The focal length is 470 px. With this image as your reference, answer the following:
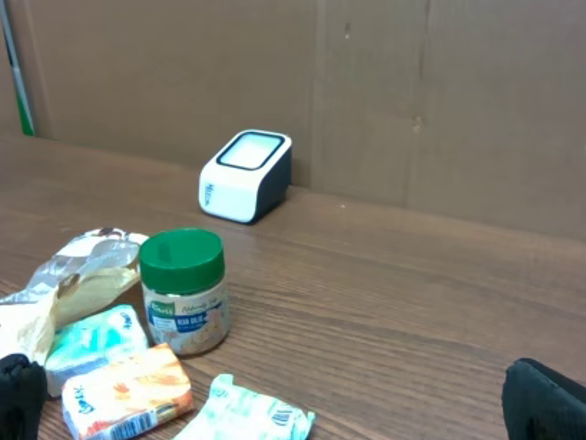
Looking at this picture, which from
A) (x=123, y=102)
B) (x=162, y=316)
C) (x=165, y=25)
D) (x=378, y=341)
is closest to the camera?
(x=162, y=316)

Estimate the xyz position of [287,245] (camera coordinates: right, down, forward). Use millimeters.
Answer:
(-7, 30, 542)

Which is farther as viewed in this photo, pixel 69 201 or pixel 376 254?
pixel 69 201

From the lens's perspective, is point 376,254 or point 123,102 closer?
point 376,254

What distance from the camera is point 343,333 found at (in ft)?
1.32

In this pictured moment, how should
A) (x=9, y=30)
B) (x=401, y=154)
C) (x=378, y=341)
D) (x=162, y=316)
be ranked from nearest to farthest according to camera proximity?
1. (x=162, y=316)
2. (x=378, y=341)
3. (x=401, y=154)
4. (x=9, y=30)

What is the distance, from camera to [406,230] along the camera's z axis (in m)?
0.58

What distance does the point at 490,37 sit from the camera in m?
0.52

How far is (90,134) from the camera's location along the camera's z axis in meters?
0.92

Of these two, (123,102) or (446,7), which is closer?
(446,7)

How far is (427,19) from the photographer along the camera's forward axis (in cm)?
54.2

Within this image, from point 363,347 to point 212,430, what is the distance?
0.492 feet

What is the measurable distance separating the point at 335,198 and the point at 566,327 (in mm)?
341

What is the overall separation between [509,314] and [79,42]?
831 mm

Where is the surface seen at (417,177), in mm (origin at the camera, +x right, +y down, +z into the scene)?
(165, -57, 621)

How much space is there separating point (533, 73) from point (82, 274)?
1.641 feet

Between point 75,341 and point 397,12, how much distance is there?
0.49 meters

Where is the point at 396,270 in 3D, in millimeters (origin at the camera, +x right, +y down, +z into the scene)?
(109, 53, 498)

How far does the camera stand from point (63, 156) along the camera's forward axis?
847 mm

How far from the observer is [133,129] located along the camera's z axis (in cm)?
85.3

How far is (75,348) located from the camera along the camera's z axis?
337mm

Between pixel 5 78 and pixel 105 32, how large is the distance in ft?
1.13

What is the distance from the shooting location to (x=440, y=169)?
1.976 ft
